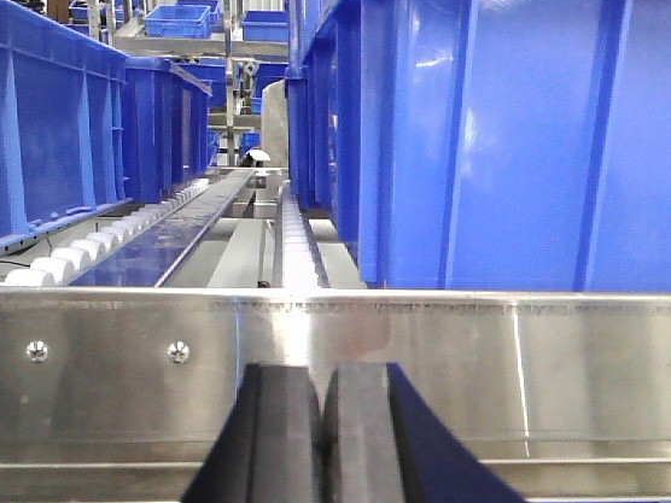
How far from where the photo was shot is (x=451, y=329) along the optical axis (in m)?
0.26

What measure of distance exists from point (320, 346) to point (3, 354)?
5.00 inches

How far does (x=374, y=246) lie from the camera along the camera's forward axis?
0.31 metres

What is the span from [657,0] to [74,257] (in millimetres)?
384

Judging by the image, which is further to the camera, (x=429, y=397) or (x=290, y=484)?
(x=429, y=397)

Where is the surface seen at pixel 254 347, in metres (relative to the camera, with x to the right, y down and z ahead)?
(-0.034, 0.041, 0.250)

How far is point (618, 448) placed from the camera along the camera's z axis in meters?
0.27

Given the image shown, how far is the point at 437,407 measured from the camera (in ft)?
0.86

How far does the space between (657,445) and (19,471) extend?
0.28m

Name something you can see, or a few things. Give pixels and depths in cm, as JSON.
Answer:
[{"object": "rail", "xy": [560, 372], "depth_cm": 26.9}, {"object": "blue bin", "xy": [513, 128], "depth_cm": 26.7}]

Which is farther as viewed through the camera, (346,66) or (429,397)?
(346,66)

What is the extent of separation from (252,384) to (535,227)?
8.22 inches

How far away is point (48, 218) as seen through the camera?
18.61 inches

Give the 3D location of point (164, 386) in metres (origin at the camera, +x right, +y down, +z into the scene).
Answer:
(-0.071, 0.056, 0.247)

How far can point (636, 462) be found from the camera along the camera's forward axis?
27.3cm

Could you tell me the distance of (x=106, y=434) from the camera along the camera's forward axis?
247 mm

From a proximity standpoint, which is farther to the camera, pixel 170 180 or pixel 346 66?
pixel 170 180

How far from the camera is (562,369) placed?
269mm
